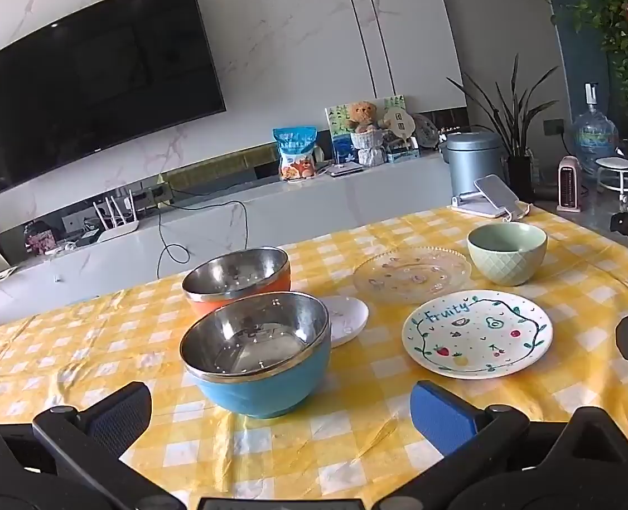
<question>Give me the depth of the surface at x=364, y=493. No need to be exact.</question>
<answer>230 millimeters</answer>
<question>camera-to-surface at x=493, y=194 minus camera-to-surface at x=143, y=469? No need to be exact.</question>
<answer>348 millimeters</answer>
<question>how far away is the surface at x=439, y=281 from the camera in this shot
No need to be exact.</question>
<answer>466 millimeters</answer>
<question>Could you estimate how far the surface at x=559, y=37 is from the camera? No need to be exact.</question>
<answer>1816 millimeters</answer>
<question>Which is farther out, the surface at x=83, y=398 or the surface at x=32, y=110?</question>
<answer>the surface at x=32, y=110</answer>
<question>The surface at x=32, y=110 is how far from the surface at x=439, y=281? No need to be exact.</question>
<answer>1844 millimeters</answer>
